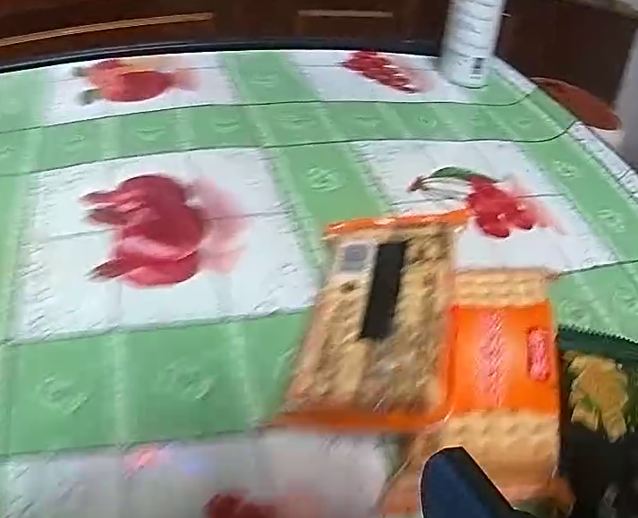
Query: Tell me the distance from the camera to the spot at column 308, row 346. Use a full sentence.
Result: The range from the camera to the spot at column 308, row 346 is 20.4 centimeters.
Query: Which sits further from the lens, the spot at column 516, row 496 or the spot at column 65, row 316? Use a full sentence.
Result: Of the spot at column 65, row 316 and the spot at column 516, row 496, the more distant from the viewpoint is the spot at column 65, row 316.
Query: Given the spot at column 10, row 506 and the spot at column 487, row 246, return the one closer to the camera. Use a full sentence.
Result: The nearer to the camera, of the spot at column 10, row 506 and the spot at column 487, row 246, is the spot at column 10, row 506.
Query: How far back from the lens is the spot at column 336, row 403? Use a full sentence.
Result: The depth of the spot at column 336, row 403 is 18.3 centimeters.
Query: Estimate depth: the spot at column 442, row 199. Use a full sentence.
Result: From the lens, the spot at column 442, row 199 is about 32.6 centimeters away.
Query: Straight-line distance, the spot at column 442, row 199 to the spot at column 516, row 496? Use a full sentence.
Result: The segment joining the spot at column 442, row 199 and the spot at column 516, row 496 has a length of 19.6 centimeters.
